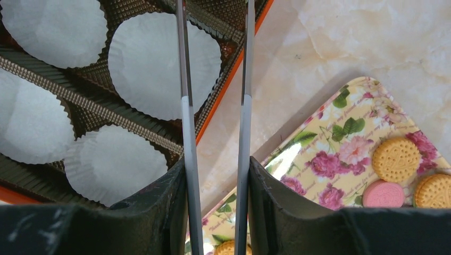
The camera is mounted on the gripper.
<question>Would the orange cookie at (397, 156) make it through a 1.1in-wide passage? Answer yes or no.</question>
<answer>No</answer>
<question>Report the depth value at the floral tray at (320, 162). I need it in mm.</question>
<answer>Around 249mm</answer>
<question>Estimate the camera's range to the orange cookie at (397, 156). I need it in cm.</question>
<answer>Around 23.8cm</answer>
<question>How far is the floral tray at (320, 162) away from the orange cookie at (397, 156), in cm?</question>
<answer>Around 7.8cm</answer>
